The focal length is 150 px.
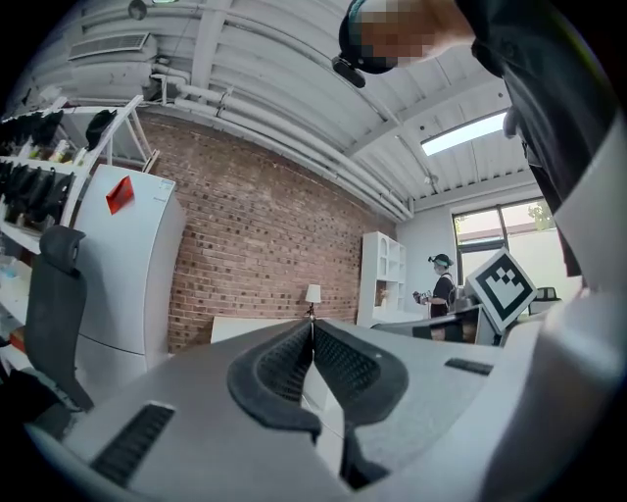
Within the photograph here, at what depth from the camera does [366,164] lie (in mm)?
1627

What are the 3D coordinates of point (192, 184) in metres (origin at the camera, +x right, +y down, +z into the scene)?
(-0.962, -0.534, 0.935)

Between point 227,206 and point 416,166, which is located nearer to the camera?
point 227,206

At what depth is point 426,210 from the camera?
2.061 m

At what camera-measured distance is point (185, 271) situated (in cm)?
88.8

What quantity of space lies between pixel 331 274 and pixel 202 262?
1287 millimetres

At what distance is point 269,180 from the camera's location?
1.329m

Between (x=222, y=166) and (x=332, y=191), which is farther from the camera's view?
(x=332, y=191)

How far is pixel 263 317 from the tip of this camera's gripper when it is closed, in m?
1.295

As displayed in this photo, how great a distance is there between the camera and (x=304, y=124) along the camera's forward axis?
1.205 meters

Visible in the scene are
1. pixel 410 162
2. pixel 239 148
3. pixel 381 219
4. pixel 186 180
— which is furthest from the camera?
pixel 381 219

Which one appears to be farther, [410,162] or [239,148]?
[410,162]

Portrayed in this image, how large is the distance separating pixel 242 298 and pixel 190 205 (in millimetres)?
854

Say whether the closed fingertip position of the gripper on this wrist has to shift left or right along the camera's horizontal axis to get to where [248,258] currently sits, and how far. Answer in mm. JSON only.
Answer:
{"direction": "left", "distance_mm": 546}

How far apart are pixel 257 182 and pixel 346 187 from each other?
111.9 centimetres

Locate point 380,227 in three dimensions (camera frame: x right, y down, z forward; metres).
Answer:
(1.164, -0.403, 2.392)

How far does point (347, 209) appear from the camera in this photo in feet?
6.297

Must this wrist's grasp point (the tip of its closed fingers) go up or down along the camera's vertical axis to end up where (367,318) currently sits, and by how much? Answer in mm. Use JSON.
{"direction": "down", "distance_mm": 771}

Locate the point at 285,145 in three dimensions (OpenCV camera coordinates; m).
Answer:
(-0.260, -1.015, 1.231)

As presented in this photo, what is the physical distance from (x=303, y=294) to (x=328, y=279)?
358mm

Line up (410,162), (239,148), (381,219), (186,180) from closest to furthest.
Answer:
1. (186,180)
2. (239,148)
3. (410,162)
4. (381,219)

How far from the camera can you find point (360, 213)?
6.833 ft

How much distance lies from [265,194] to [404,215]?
7.010 ft

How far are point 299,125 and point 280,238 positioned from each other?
1170mm

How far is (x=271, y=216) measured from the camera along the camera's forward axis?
4.341ft

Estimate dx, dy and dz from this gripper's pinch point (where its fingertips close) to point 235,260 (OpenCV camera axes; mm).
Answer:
(-631, 19, 1008)

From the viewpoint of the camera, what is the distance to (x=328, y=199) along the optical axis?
1.743 meters
